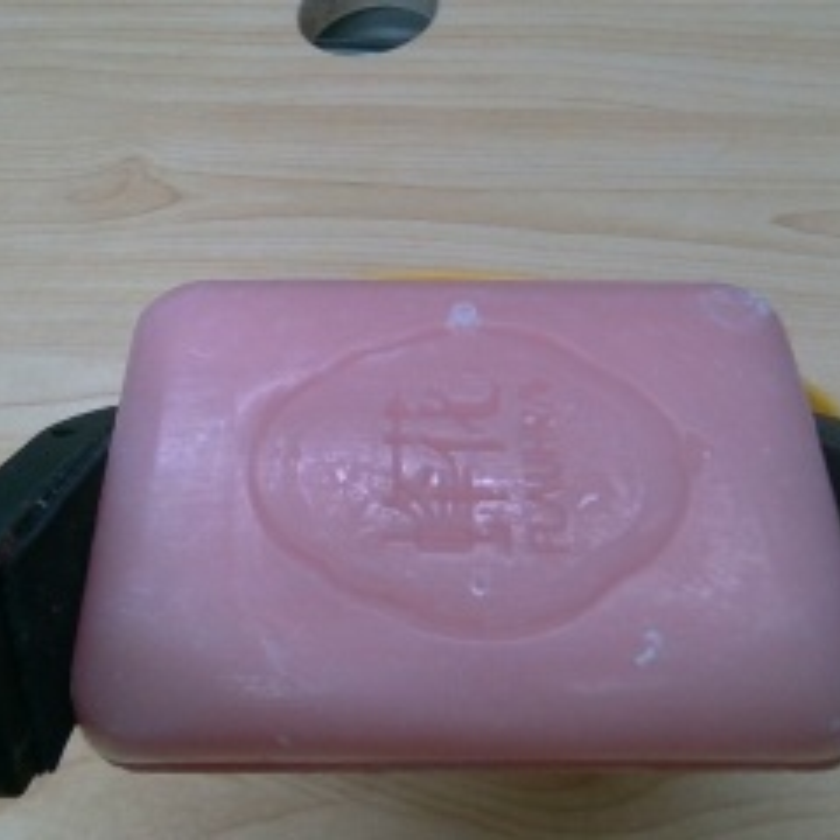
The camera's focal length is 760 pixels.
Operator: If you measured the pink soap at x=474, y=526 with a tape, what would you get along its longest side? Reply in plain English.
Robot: My estimate is 71 millimeters.
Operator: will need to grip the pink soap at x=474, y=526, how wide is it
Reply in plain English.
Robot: Close to 47 millimeters.
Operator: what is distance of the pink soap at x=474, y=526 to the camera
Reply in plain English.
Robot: The depth is 70 millimeters.
